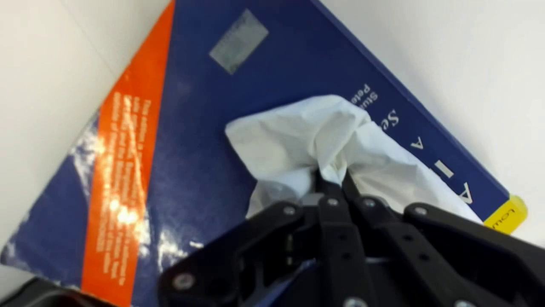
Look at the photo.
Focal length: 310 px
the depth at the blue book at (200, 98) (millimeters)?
Approximately 141 millimeters.
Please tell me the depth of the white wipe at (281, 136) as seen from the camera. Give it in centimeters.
Approximately 15.0 centimeters.
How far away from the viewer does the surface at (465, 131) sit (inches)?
Approximately 8.7 inches.
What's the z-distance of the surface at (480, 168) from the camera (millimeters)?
Approximately 184 millimeters.
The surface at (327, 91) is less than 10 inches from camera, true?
Yes.
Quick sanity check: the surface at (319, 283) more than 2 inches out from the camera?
Yes.
